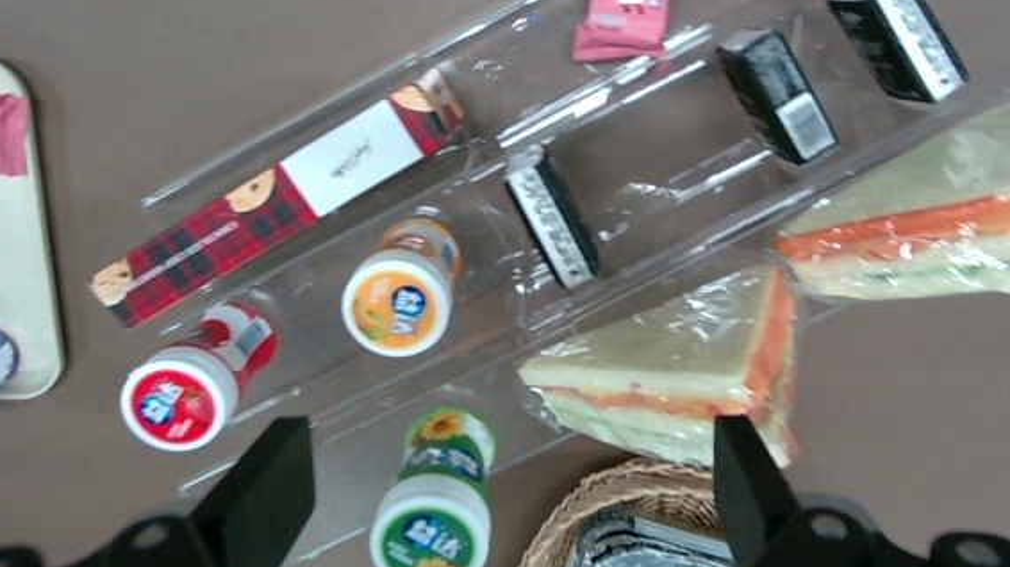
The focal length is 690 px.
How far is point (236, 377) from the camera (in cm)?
38.4
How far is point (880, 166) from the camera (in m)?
0.363
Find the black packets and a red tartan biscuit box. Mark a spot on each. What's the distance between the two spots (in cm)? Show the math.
Black packets: at (777, 93), depth ≈ 36.1 cm
Red tartan biscuit box: at (279, 211), depth ≈ 40.2 cm
Difference across the image ≈ 28.6 cm
Depth difference = 40.2 − 36.1 = 4.1 cm
Total distance = √(difference across the image² + depth difference²) = √(28.6² + 4.1²) = 28.9 cm
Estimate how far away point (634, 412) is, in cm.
32.7
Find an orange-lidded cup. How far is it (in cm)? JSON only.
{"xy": [397, 298], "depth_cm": 35.4}
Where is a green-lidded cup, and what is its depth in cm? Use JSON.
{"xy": [430, 526], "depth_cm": 31.4}
